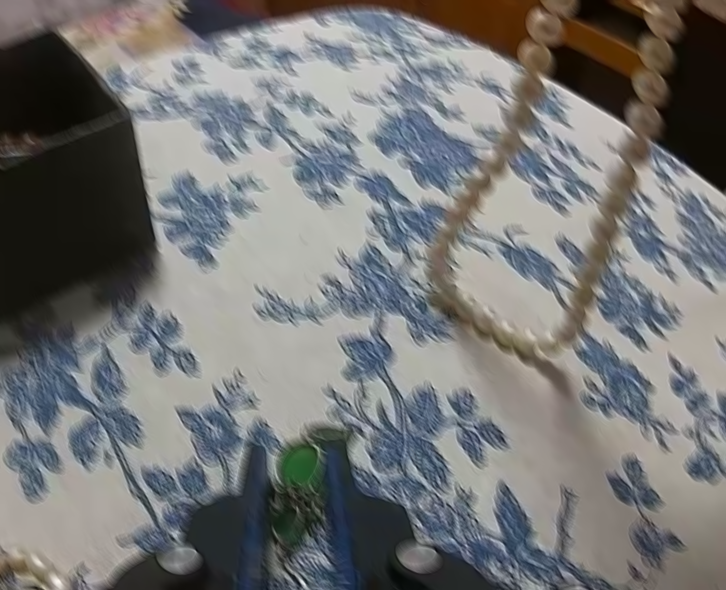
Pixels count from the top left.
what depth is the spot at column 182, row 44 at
The spot at column 182, row 44 sits about 38.4 inches away.
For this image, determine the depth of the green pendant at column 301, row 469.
Its depth is about 4.9 inches.
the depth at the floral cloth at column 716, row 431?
That's 6.0 inches.
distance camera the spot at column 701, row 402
About 6.3 inches.
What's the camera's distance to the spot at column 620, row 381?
That's 6.3 inches.
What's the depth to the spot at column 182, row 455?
About 5.0 inches from the camera.
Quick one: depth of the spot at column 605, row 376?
6.3 inches, roughly.
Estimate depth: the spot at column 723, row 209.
10.1 inches, roughly.
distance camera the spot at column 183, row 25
That's 40.7 inches.
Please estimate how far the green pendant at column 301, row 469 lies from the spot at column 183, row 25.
It comes to 47.3 inches.
